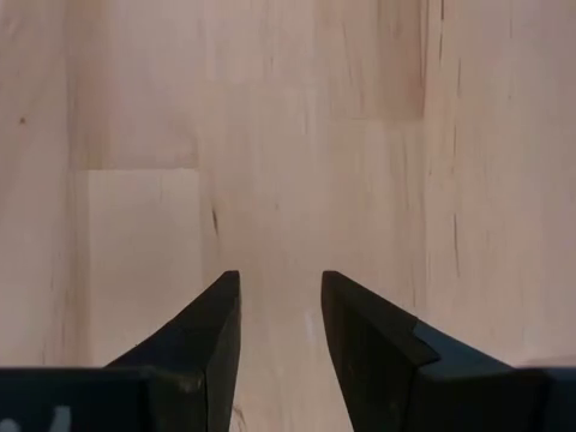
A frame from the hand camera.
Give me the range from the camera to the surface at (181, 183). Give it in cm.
About 14.0 centimeters from the camera.

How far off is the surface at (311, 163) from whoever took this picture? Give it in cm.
About 15.2 centimeters from the camera.

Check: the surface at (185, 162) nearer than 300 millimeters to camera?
Yes

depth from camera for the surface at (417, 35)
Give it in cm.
About 16.3 centimeters.

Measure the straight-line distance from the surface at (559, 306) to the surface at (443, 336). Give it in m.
They're about 0.142 meters apart.

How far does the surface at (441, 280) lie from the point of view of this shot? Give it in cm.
It's 16.6 centimeters away.

